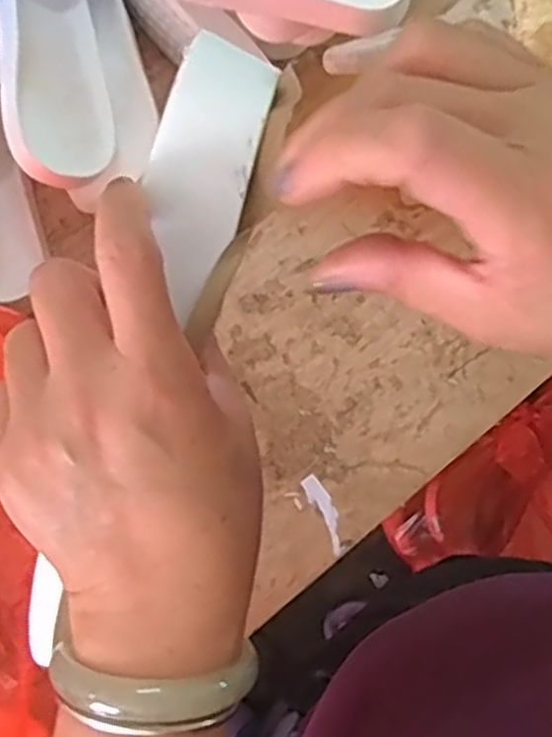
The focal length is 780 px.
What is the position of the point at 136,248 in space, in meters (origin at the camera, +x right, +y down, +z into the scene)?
(-0.041, -0.035, 0.234)

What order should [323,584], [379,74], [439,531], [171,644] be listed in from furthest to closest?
1. [323,584]
2. [439,531]
3. [171,644]
4. [379,74]

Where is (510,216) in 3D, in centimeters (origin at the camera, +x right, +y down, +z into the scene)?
(5.8, -3.7, 19.8)

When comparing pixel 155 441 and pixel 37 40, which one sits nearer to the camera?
pixel 155 441

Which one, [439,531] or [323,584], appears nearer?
[439,531]

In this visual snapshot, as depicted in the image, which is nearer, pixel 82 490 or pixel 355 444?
pixel 82 490

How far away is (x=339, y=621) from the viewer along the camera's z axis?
4.335 ft

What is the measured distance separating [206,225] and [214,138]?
0.028m

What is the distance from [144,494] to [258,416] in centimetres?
48.1

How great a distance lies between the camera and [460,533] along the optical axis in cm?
120.8

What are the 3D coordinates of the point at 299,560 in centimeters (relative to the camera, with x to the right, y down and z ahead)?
(2.1, 16.9, 67.2)

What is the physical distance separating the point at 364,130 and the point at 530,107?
0.047m

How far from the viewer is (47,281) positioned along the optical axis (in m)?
0.253

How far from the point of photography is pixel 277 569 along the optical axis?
26.22 inches

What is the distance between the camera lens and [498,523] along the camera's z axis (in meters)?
1.200

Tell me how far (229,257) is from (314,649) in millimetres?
1152

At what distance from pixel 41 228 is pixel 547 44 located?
0.470 meters

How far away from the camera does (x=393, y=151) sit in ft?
0.630

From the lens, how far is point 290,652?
4.206ft

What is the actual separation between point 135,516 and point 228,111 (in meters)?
0.134

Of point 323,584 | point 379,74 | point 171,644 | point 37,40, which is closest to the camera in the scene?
point 379,74

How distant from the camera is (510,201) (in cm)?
19.7

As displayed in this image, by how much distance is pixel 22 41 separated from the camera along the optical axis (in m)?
0.684
